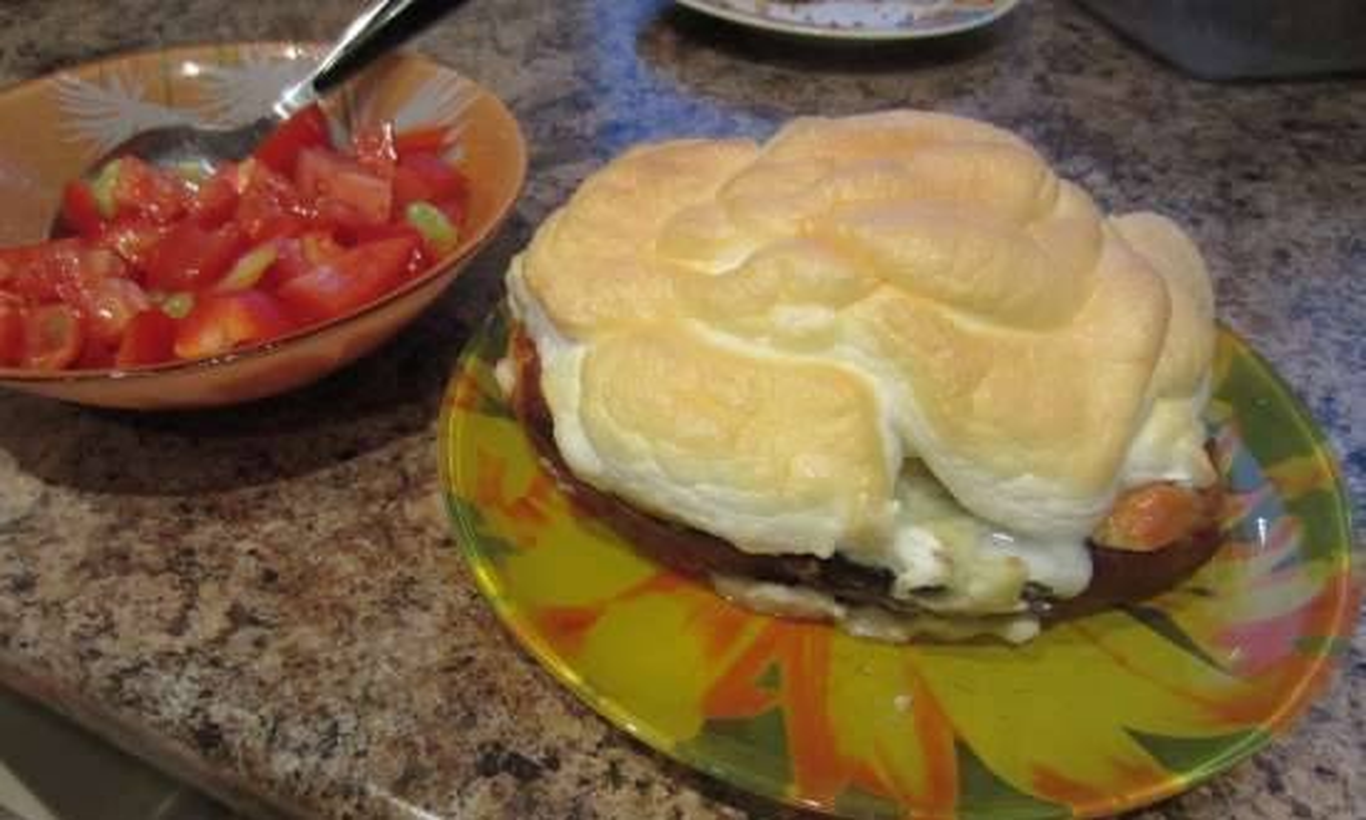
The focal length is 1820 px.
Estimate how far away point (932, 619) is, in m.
0.400
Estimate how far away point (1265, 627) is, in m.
0.401
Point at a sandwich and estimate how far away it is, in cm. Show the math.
Location: (875, 373)
Opposite edges: (512, 299), (1208, 453)
Apparent size = sqrt((1208 - 512)**2 + (453 - 299)**2) = 713 px
Real size ~ 15.5 cm
Distance = focal length * real size / apparent size = 1820 * 15.5 / 713 = 39.6 cm
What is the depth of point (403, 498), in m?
0.465
